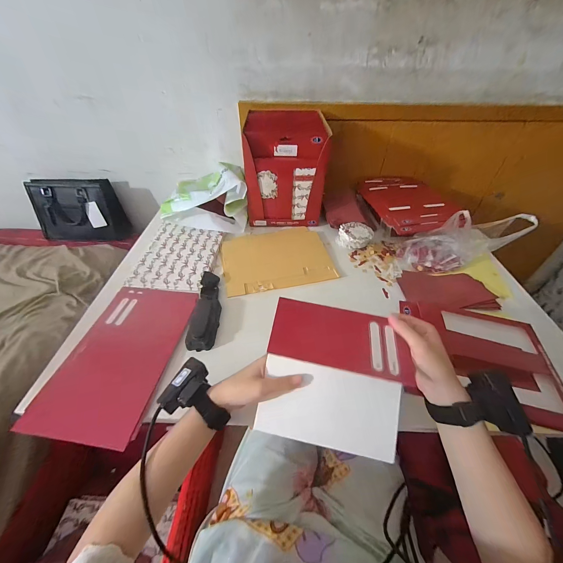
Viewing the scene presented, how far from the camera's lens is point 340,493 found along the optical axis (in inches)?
16.35

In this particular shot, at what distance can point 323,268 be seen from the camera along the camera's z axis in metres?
0.600

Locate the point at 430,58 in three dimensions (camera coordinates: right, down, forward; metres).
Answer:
(0.398, -0.597, 0.670)

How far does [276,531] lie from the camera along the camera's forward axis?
37.2cm

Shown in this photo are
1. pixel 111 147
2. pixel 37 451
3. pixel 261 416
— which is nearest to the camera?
pixel 261 416

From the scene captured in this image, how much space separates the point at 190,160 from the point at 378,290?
73.3 centimetres

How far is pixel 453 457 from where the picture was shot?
30.8 centimetres

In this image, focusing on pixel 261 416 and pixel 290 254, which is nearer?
pixel 261 416

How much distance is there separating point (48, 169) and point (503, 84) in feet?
4.848

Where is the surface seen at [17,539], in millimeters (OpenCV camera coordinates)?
(-517, 506, 490)

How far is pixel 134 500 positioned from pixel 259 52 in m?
0.947

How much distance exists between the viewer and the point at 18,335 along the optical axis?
0.589 m

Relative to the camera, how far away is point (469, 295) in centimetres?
53.8

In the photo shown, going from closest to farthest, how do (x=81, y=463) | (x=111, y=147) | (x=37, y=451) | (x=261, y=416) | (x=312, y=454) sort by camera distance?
(x=261, y=416), (x=312, y=454), (x=37, y=451), (x=81, y=463), (x=111, y=147)

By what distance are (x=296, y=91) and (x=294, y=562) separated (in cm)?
100.3

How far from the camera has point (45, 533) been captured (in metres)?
0.551

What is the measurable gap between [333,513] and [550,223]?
4.634 ft

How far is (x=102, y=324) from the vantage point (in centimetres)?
48.4

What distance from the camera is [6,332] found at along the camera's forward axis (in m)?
0.592

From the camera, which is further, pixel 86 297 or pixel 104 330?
pixel 86 297

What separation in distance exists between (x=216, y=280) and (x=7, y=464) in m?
0.520

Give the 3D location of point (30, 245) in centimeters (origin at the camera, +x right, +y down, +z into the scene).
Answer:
(-84.0, -12.0, 83.8)

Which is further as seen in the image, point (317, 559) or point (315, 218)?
point (315, 218)
